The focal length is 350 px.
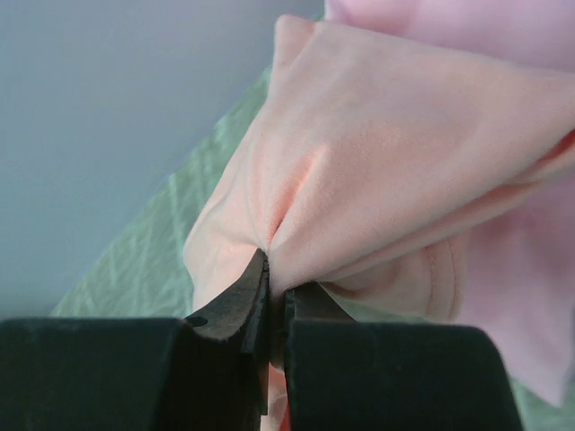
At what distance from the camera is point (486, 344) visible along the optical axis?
0.033 m

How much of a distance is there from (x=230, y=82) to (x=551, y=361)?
310 millimetres

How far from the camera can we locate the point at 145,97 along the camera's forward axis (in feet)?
0.999

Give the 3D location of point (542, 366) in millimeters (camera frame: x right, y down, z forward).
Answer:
(119, 74, 168)

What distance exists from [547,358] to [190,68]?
31.4cm

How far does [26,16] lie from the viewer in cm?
22.0

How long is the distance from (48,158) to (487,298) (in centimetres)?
36.3

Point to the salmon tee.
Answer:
(377, 162)

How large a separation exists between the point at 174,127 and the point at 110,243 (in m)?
0.215

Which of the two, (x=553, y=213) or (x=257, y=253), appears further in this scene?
(x=553, y=213)

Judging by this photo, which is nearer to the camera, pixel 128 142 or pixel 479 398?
pixel 479 398

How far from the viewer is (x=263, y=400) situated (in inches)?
3.22

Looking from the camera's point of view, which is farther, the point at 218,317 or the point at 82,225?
the point at 82,225

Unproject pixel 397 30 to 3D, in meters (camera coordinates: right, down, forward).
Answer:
(0.066, -0.117, 0.224)

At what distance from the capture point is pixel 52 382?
30 mm

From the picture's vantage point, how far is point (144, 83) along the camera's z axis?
0.293 m

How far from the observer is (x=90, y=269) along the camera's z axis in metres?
0.494

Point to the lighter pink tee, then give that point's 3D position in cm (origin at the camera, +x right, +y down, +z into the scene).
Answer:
(530, 296), at (11.6, 4.1, 17.2)

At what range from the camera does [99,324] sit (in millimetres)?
34
